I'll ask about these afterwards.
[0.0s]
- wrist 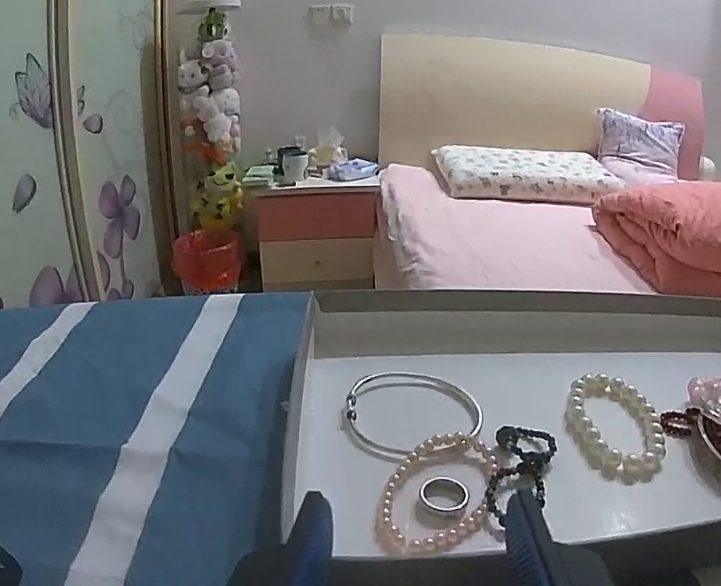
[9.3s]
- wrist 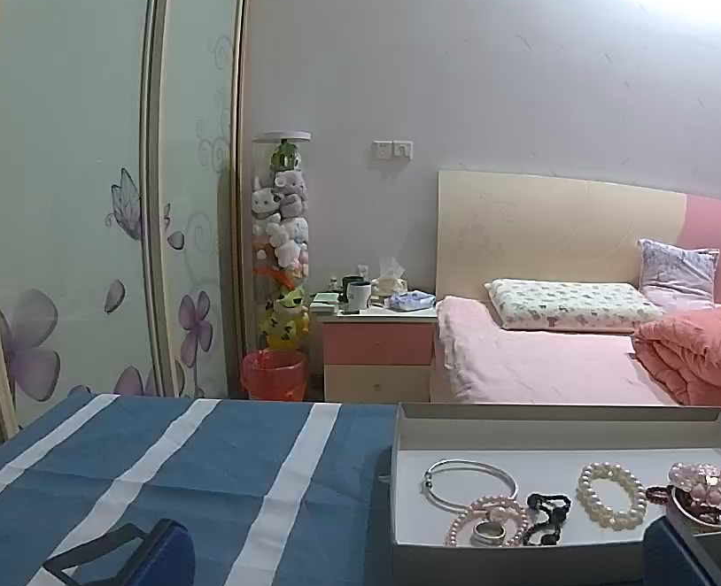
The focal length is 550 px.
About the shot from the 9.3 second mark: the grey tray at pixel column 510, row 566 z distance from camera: 0.26 meters
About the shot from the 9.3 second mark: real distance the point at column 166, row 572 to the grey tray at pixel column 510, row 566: 0.23 meters
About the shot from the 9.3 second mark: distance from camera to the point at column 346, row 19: 2.27 meters
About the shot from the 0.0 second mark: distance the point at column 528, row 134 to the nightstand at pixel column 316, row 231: 0.97 meters
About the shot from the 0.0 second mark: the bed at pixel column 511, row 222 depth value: 1.60 meters
